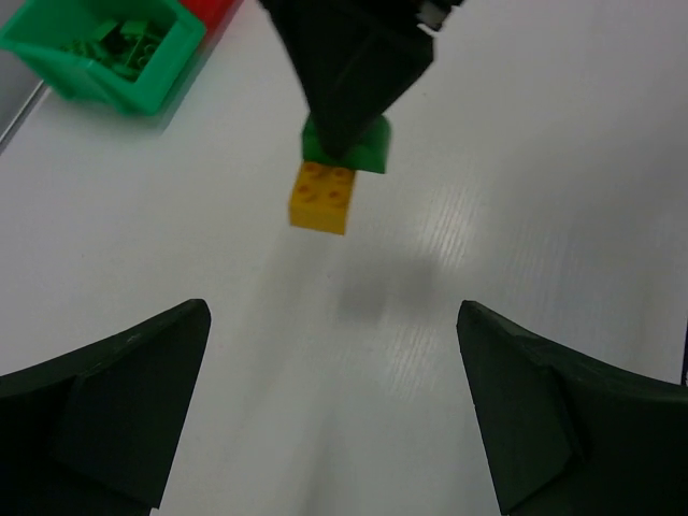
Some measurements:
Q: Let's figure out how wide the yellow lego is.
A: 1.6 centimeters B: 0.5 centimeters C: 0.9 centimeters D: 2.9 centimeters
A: D
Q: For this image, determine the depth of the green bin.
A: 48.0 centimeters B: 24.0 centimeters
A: A
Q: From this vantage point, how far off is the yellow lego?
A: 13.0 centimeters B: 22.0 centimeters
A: B
